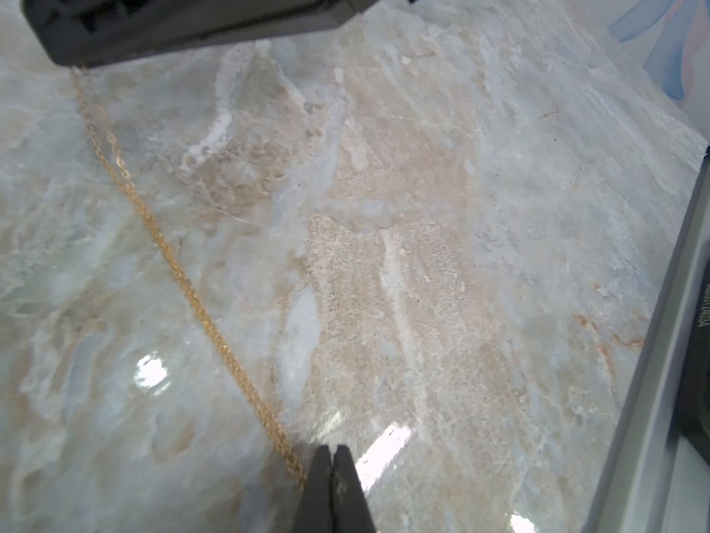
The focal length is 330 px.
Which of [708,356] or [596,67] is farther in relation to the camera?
[596,67]

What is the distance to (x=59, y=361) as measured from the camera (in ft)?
0.263

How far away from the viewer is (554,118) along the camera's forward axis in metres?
0.248

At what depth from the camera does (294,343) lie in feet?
0.355

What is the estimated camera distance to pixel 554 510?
12.7 cm

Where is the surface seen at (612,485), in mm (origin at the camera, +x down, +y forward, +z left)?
(87, 144, -108)

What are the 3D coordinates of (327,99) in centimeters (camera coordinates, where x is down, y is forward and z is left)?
(-7.5, 15.8, 1.4)

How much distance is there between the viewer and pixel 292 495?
0.301ft

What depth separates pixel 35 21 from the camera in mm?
80

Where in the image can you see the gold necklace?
(186, 288)

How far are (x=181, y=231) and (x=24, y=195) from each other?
4.4 centimetres

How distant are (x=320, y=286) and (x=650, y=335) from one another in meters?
0.197

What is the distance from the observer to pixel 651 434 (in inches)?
6.46

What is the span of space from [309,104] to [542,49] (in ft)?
0.794

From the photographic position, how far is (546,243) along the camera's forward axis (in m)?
0.188

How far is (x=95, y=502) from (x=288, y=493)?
0.156 feet

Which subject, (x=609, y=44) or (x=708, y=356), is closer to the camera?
(x=708, y=356)

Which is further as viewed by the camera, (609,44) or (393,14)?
(609,44)
